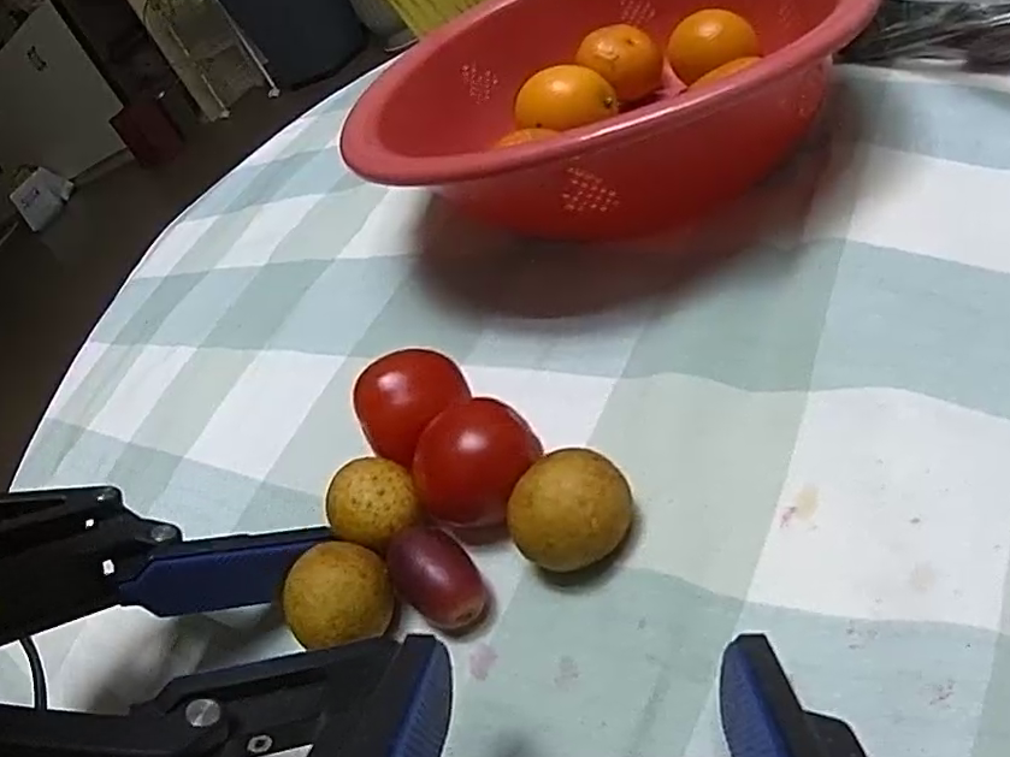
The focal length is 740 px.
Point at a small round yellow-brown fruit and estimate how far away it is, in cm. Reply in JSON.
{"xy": [567, 513], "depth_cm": 15.0}
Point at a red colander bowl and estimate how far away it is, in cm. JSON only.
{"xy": [654, 165], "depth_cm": 18.8}
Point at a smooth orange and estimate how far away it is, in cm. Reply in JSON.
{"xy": [714, 35], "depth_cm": 24.8}
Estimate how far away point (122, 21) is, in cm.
217.8
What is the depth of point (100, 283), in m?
1.897
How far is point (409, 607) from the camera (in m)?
0.173
